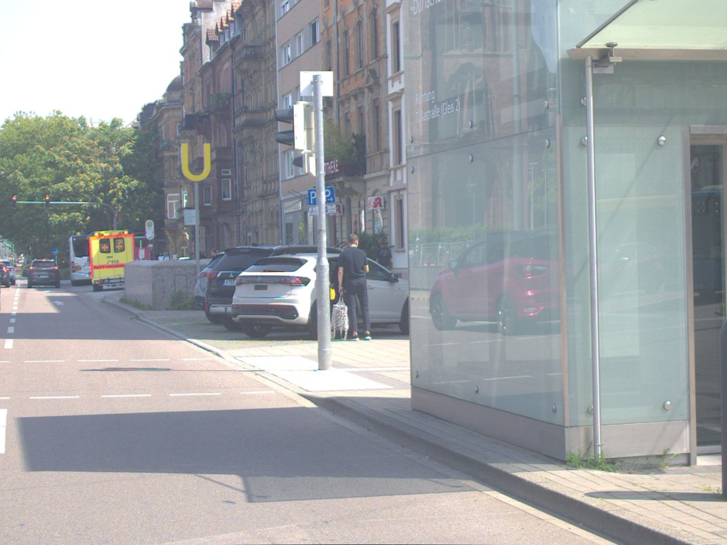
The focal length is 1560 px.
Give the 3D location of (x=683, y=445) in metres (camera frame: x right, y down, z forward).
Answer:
(2.02, 1.08, 9.83)

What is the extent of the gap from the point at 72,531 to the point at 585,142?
3896mm

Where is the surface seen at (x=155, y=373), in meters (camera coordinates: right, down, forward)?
(-2.55, 1.23, 19.10)

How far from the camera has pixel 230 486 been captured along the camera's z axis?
385 inches

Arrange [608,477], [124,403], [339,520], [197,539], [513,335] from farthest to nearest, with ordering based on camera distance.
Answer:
[124,403] > [513,335] > [608,477] > [339,520] > [197,539]

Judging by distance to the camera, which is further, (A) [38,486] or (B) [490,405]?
(B) [490,405]

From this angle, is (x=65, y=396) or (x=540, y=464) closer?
(x=540, y=464)

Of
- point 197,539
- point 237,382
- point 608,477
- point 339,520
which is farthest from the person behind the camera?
point 237,382

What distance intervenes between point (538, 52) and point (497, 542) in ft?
11.8

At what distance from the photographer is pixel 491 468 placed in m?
9.89

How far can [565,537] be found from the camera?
808 cm

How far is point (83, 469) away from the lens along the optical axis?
34.8 ft

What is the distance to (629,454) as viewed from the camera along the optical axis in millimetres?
9727

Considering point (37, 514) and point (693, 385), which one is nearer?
point (37, 514)

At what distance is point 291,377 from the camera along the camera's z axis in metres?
18.0

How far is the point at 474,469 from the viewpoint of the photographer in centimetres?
1025

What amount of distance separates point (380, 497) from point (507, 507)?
820mm

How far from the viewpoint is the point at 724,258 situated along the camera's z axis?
40.1 feet

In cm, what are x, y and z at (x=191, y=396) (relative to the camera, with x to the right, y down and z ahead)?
(-172, 123, 1556)

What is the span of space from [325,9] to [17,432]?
6735cm

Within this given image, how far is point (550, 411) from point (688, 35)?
2558mm

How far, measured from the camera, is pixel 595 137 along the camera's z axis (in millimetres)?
9705

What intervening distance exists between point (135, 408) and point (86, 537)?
6.55m
